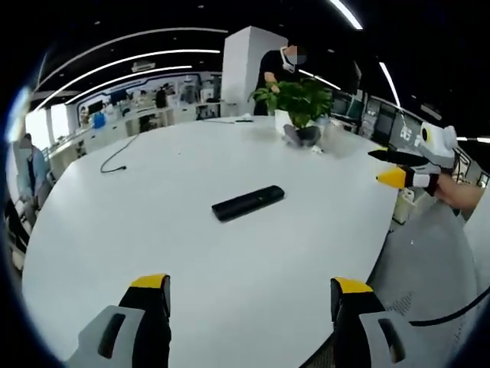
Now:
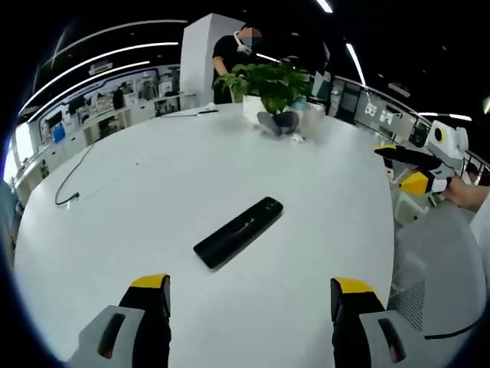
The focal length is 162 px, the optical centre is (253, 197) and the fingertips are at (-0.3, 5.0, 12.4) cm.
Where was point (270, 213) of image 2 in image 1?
[274, 195]
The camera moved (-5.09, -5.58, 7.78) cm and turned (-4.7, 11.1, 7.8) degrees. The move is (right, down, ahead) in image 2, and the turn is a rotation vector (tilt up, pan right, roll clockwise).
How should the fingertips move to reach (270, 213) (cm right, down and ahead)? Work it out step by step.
In image 1: (274, 195)
Lens distortion: small
With the camera's turn undone = (274, 195) rotated by (4.7, -11.1, -7.8) degrees = (241, 181)
Disparity in y = 181 - 213 = -32 px
Pixels from centre = 181 - 197 = -16 px
Depth = (focal length * move down - pixels from centre * move ahead) / disparity = (162 * (-5.58) - (-16) * 7.78) / (-32) = (-903.96 - (-124.48)) / (-32) = -779.48 / (-32) = 24.4 cm
Right of the camera = (x - centre x) * depth / focal length = (270 - 253) * 24.4 / 162 = 2.6 cm
Down from the camera = (y - centre y) * depth / focal length = (213 - 197) * 24.4 / 162 = 2.4 cm
From the fingertips = (right, down, depth) - fingertips = (2.6, 2.4, 24.4) - (-0.3, 5.0, 12.4) = (2.9, -2.6, 12.0) cm
Would closing now pinch that exact spot? no
